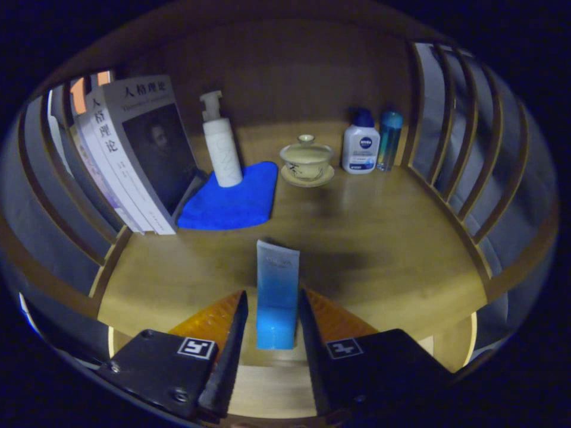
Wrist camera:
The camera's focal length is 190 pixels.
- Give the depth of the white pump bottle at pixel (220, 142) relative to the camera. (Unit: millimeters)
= 259
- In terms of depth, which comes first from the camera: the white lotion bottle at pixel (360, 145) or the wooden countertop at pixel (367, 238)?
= wooden countertop
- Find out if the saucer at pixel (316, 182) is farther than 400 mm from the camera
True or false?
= false
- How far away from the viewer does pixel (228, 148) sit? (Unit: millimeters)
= 270
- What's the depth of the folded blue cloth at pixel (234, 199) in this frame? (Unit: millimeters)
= 258
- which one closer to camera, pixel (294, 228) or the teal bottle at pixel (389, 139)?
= pixel (294, 228)
